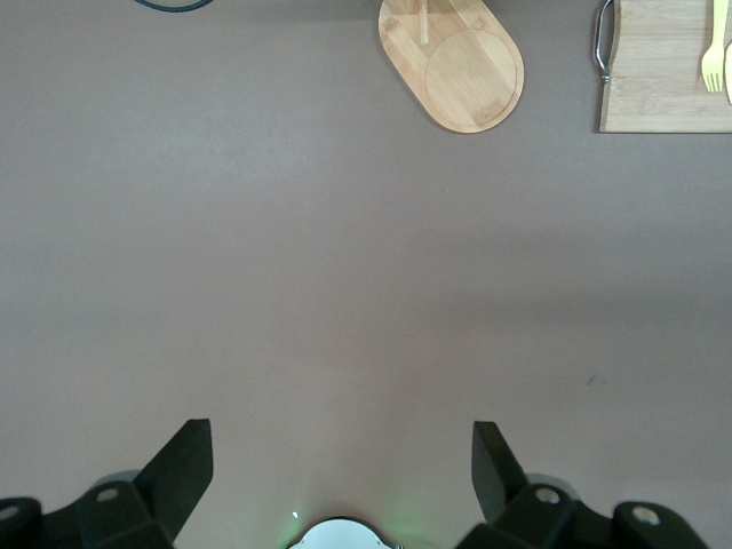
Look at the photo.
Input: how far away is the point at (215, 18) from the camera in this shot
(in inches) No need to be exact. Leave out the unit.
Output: 23
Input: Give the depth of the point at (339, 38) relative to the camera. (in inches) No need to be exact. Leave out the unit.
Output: 23
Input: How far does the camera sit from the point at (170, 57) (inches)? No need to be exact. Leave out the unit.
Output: 23
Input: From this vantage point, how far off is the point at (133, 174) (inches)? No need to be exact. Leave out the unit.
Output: 25
